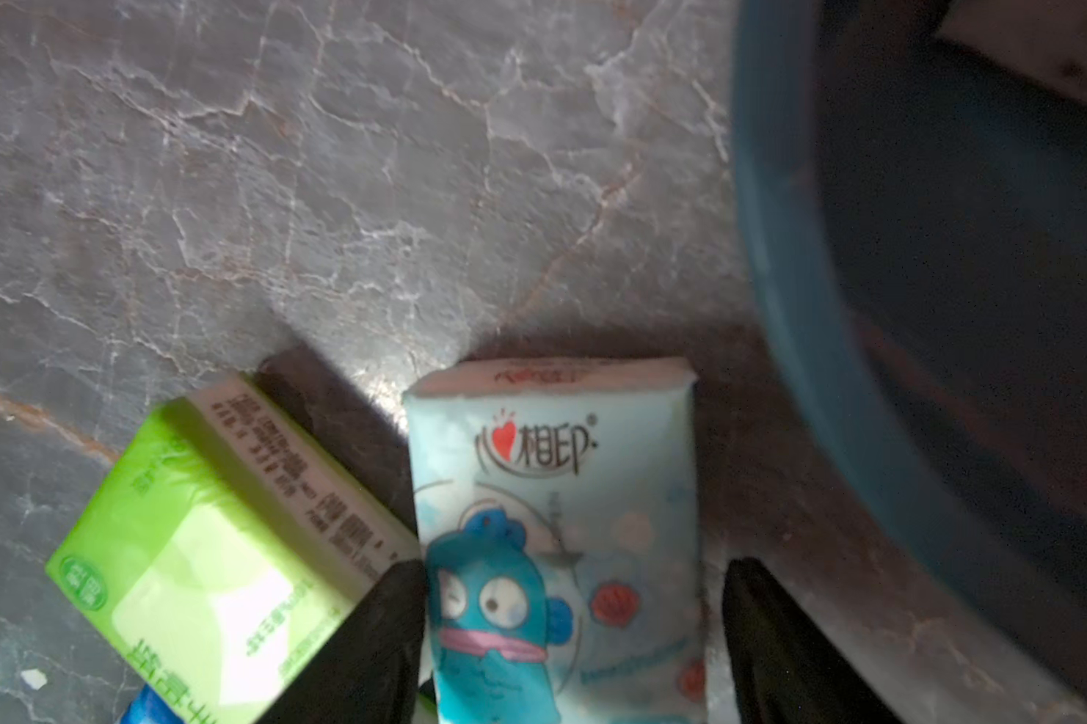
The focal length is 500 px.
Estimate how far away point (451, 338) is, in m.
0.12
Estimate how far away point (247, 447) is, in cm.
10.5
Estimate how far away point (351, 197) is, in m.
0.12
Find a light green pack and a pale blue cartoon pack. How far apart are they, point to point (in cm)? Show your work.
Light green pack: pixel (232, 544), depth ≈ 9.7 cm
Pale blue cartoon pack: pixel (550, 446), depth ≈ 8.6 cm
Difference in the image plane ≈ 6.6 cm
Depth difference = 9.7 − 8.6 = 1.1 cm
Straight-line distance = √(difference in the image plane² + depth difference²) = √(6.6² + 1.1²) = 6.7 cm
